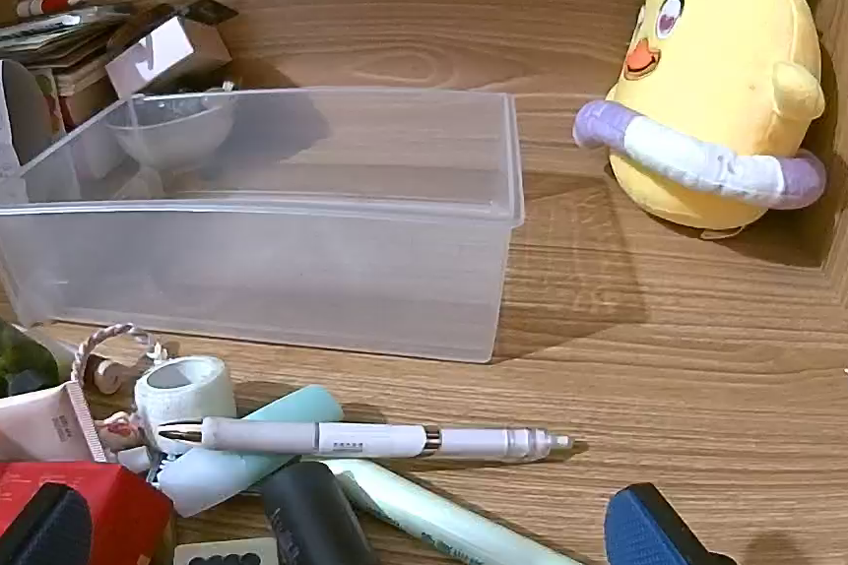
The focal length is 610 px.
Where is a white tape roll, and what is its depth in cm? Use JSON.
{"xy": [182, 391], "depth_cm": 21.7}
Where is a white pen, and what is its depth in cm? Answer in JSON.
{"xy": [379, 441], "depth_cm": 20.6}
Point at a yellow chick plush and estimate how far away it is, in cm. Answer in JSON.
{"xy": [723, 100], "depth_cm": 25.9}
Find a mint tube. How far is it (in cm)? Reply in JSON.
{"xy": [467, 534], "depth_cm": 18.2}
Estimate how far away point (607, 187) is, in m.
0.395
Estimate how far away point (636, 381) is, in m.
0.245
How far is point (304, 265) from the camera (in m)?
0.249
